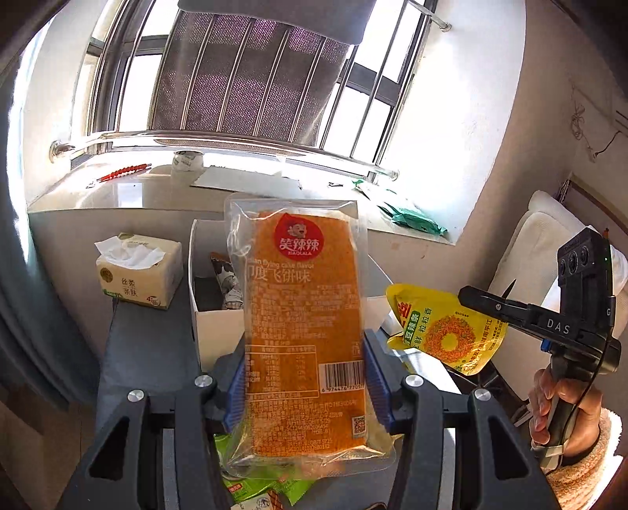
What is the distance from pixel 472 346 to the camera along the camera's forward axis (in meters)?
0.170

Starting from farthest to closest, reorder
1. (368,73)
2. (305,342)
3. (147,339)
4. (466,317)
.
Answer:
(368,73)
(147,339)
(466,317)
(305,342)

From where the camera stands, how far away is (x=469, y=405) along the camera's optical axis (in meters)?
0.061

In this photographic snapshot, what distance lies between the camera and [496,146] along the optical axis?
504mm

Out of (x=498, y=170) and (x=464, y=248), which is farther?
(x=464, y=248)

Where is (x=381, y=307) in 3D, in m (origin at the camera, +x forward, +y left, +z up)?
(0.341, -0.106, -0.053)

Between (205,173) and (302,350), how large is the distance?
607 mm

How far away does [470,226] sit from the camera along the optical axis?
2.177 ft

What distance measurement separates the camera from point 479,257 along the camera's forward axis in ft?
2.597

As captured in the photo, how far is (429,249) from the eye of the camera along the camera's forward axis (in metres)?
0.661

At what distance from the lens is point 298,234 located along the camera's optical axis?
11.8 centimetres

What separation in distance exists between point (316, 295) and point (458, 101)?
976 mm

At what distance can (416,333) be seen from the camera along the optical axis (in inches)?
7.76

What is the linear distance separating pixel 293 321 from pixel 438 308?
5.90 inches

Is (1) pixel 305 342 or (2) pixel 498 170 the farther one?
(2) pixel 498 170

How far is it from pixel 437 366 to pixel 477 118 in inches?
31.12

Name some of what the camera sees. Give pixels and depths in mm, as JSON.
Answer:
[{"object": "cream paper tissue pack", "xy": [139, 270], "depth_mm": 287}, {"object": "dark grey table", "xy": [149, 345], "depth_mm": 276}]

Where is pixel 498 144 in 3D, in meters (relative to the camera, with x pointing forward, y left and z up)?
(0.496, -0.586, 0.397)
